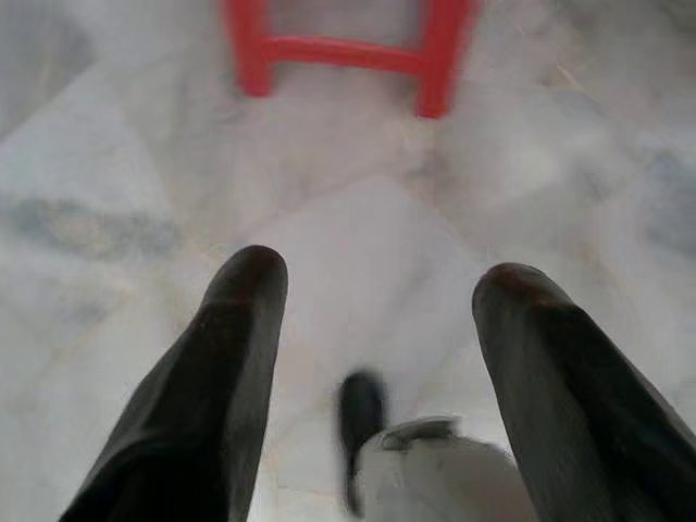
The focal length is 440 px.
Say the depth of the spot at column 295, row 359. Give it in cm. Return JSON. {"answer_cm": 61.6}
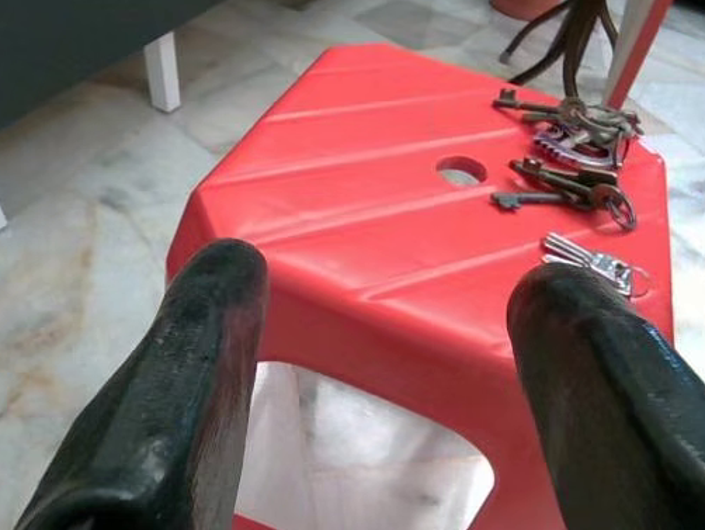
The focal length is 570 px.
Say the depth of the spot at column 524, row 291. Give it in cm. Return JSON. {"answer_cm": 10.1}
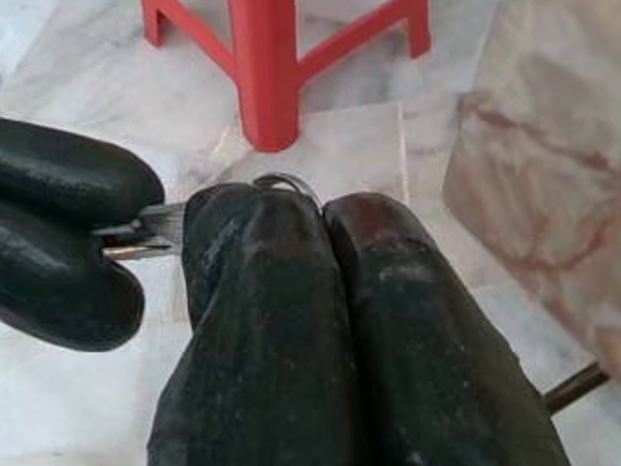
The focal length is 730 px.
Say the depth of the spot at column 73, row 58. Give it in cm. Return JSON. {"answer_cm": 110.5}
